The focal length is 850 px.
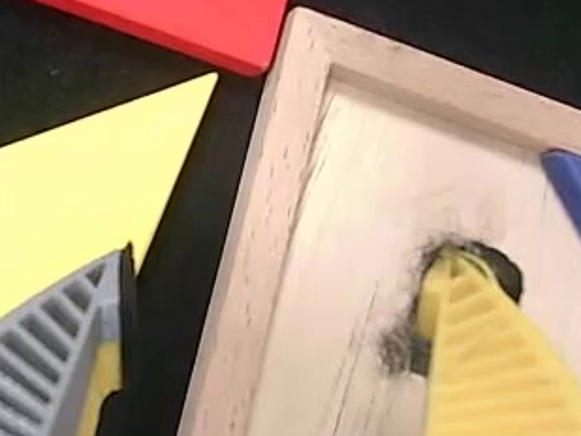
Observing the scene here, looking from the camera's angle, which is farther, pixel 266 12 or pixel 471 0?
pixel 471 0

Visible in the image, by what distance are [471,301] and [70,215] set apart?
2.70 inches

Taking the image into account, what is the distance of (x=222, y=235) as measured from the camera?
0.166m

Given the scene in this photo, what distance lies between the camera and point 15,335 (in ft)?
0.346

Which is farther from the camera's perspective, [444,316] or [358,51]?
[358,51]

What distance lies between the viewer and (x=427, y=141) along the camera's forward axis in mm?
181

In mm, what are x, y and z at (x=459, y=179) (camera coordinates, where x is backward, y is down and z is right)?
(-183, -8, 34)

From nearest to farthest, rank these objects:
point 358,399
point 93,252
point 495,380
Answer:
1. point 495,380
2. point 93,252
3. point 358,399

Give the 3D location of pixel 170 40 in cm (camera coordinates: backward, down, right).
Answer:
(-16.1, -3.4, -2.3)

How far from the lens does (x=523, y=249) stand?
18.6 centimetres

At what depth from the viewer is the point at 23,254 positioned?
0.480ft

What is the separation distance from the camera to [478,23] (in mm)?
190

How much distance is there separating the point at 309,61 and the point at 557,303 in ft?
0.237

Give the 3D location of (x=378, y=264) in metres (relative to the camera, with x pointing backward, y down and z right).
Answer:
(-0.175, 0.009, 0.017)

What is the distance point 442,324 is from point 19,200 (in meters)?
0.073

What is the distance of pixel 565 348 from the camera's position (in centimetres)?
18.8

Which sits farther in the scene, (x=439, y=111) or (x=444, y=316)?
(x=439, y=111)

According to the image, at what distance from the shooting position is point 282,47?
168mm

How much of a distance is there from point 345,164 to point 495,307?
52 mm

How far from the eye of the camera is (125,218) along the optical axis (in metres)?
0.153

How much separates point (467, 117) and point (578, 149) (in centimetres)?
2.5

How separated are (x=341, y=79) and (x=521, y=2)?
0.048 meters

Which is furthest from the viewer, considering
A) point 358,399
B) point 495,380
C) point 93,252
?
point 358,399
